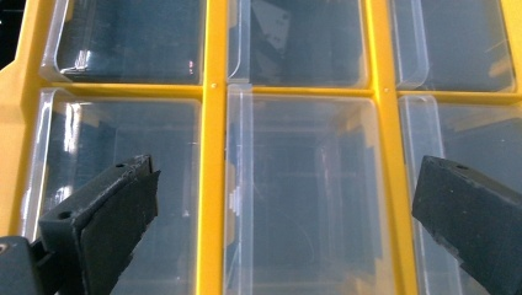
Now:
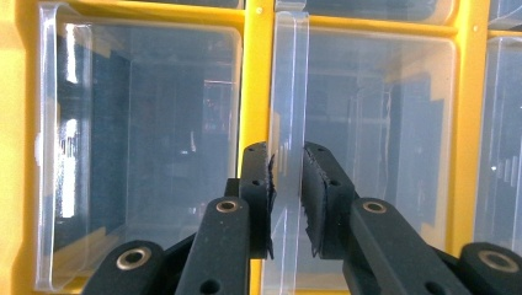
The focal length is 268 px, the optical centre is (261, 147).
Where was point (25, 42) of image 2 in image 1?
[25, 118]
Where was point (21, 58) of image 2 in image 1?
[21, 130]
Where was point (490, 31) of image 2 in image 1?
[399, 91]
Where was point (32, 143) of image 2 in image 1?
[20, 199]
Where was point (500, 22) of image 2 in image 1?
[404, 84]
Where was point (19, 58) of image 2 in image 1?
[19, 130]
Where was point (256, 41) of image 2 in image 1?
[212, 108]
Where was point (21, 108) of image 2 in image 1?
[15, 170]
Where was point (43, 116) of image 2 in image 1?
[33, 176]
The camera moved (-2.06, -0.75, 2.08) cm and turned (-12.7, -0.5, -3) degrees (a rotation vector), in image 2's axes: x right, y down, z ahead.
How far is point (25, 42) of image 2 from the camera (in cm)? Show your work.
Same point in image 1: (25, 118)
Lens distortion: small
Corrected for the turn = (25, 118) rotated by (12.7, 0.5, 3) degrees = (20, 43)
Parallax in x = 20 - 25 = -5 px, too small to triangulate
Estimated depth: about 10.2 cm
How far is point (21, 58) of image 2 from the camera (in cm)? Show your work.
Same point in image 1: (21, 130)
Lens distortion: small
Corrected for the turn = (21, 130) rotated by (12.7, 0.5, 3) degrees = (17, 56)
Parallax in x = 17 - 21 = -4 px, too small to triangulate
Estimated depth: about 10.2 cm
